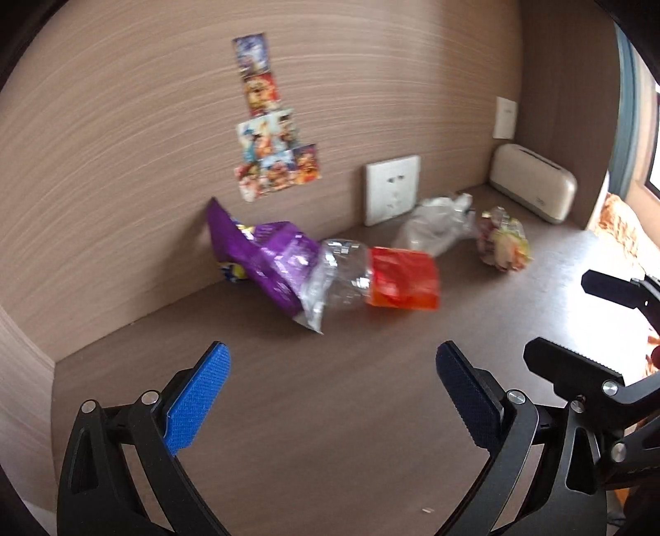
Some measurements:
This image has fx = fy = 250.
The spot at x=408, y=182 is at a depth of 314 mm.
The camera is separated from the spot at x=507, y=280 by 246 mm.
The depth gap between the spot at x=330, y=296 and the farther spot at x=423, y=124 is 45 mm.
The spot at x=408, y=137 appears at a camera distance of 277 mm.
